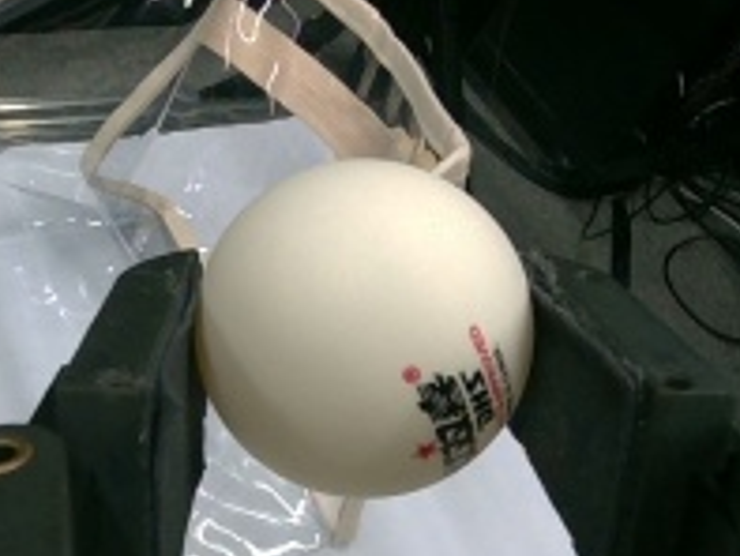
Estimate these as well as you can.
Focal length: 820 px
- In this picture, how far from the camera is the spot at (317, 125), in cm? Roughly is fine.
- 37cm
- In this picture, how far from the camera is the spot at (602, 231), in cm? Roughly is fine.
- 168cm
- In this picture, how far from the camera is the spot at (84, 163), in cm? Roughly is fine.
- 39cm
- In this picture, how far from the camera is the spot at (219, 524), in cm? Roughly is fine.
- 36cm
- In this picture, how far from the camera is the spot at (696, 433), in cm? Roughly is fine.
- 7cm
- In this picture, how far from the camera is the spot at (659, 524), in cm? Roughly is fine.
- 8cm
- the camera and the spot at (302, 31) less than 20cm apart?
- No
